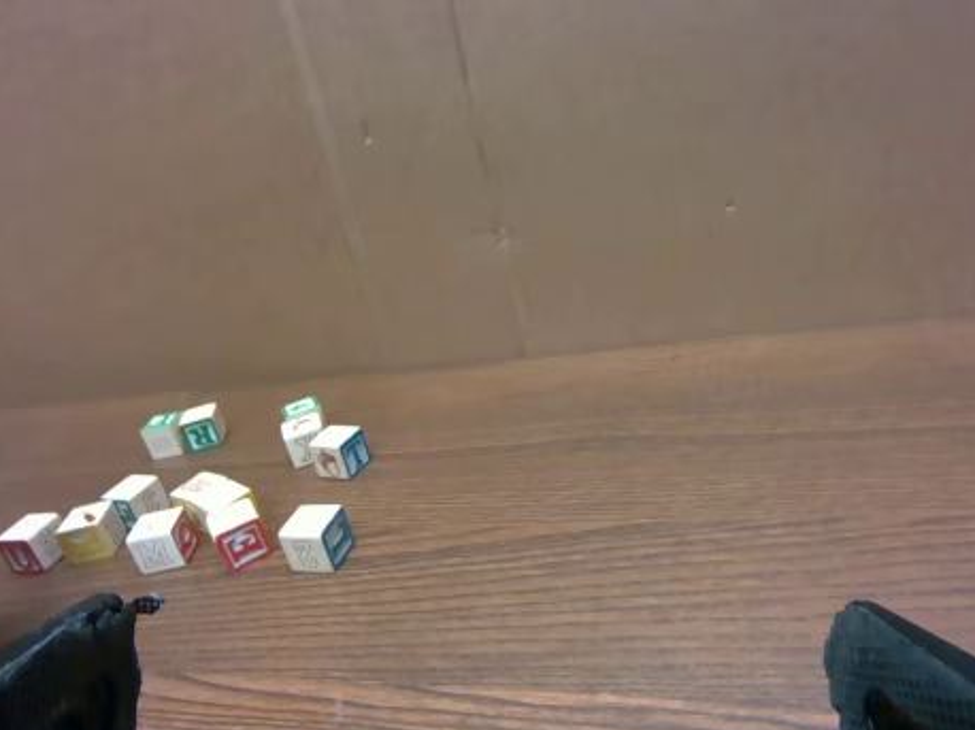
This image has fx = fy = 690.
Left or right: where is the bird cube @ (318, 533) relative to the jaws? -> left
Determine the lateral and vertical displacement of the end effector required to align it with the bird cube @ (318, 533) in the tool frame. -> left: 11.0 centimeters, down: 18.5 centimeters
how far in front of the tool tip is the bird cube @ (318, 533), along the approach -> about 26.8 centimeters
